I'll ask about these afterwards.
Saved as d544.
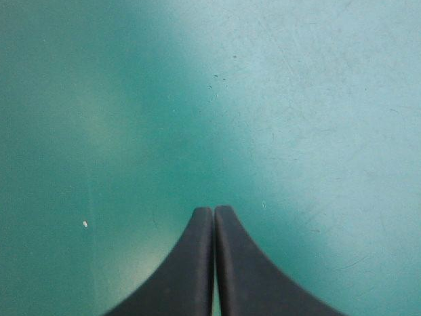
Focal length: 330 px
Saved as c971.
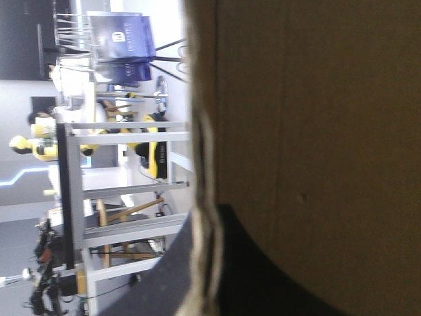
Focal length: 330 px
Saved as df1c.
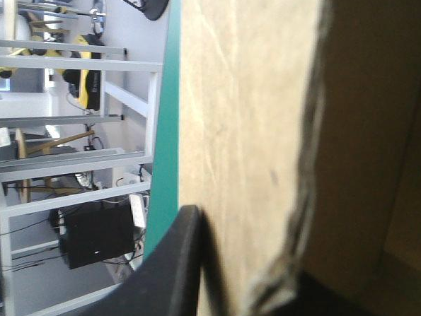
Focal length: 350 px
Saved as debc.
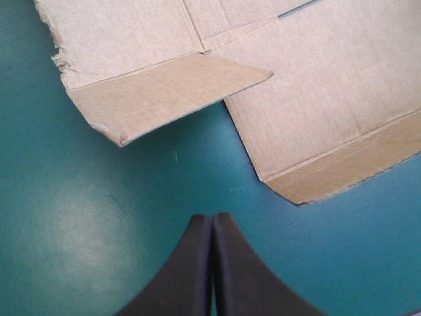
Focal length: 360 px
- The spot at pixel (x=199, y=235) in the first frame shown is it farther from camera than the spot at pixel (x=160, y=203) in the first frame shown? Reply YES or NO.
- NO
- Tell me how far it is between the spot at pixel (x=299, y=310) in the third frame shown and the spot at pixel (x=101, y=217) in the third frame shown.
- 115.2 in
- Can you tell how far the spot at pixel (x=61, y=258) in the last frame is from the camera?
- 10.1 in
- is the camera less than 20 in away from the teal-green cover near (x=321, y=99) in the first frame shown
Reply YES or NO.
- YES
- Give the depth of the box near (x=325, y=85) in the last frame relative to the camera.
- 9.8 in
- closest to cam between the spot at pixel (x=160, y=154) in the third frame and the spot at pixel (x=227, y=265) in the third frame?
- the spot at pixel (x=227, y=265) in the third frame
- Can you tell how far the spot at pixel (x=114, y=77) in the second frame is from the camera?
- 116.3 in
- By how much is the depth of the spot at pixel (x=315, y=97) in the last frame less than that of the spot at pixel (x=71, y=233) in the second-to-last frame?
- 98.4 in
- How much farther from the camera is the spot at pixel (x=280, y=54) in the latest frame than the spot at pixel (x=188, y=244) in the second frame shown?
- 6.2 in
